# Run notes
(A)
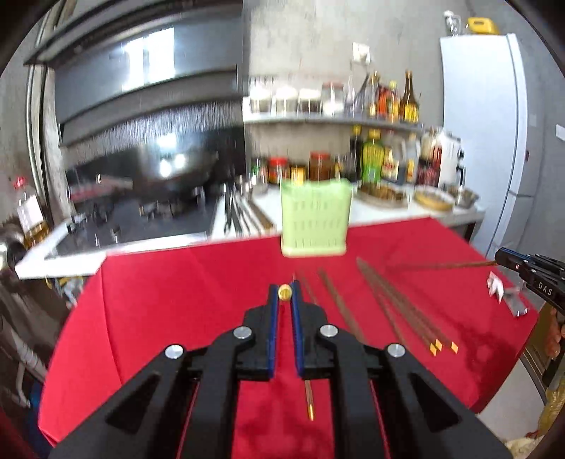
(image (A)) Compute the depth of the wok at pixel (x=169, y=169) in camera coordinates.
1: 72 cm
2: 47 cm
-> 1
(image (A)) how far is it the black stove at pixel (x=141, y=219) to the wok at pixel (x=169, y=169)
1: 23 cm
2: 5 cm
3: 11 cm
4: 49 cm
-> 1
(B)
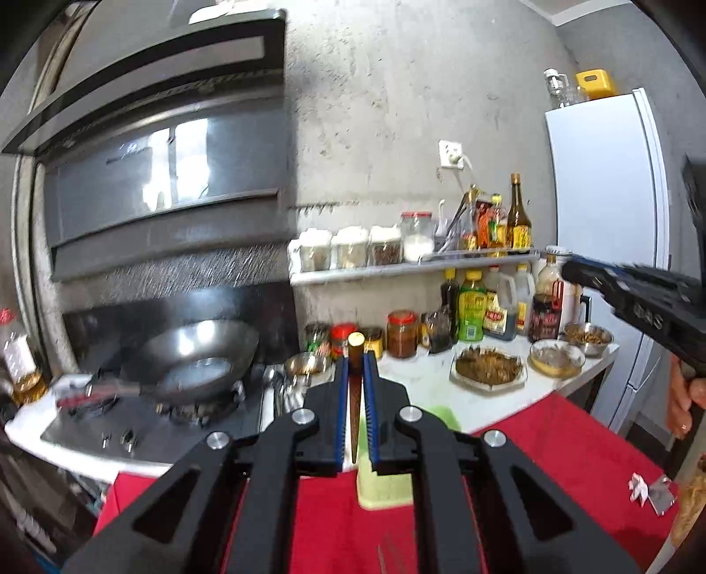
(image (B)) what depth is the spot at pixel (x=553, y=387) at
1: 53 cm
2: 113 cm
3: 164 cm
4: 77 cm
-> 1
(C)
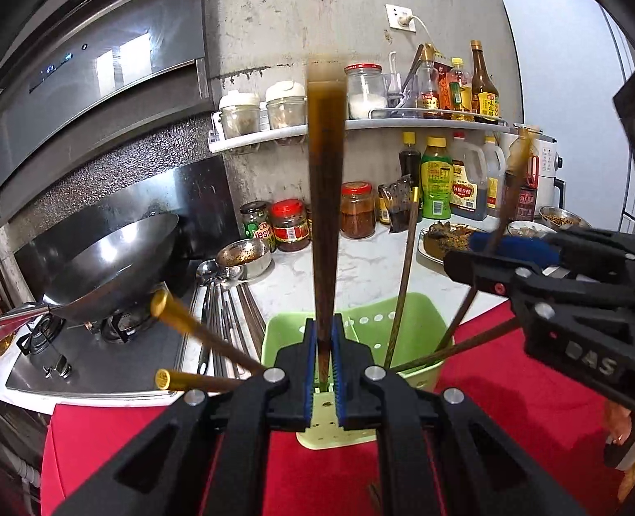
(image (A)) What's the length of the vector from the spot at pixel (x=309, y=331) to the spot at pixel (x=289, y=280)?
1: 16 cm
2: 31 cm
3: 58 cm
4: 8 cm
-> 2
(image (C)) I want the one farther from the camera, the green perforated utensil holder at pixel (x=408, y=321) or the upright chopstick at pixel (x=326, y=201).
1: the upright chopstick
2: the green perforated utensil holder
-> 2
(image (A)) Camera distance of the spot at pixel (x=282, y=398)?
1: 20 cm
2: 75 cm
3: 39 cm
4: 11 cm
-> 1
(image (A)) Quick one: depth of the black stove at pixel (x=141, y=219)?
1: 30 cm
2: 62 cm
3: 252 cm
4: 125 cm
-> 2
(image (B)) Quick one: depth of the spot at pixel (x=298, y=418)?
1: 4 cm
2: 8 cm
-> 2
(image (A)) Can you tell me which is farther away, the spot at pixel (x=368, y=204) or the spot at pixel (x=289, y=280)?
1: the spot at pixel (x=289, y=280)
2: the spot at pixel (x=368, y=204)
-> 2
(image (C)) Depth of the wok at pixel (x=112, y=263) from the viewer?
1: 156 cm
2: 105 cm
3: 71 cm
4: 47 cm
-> 4
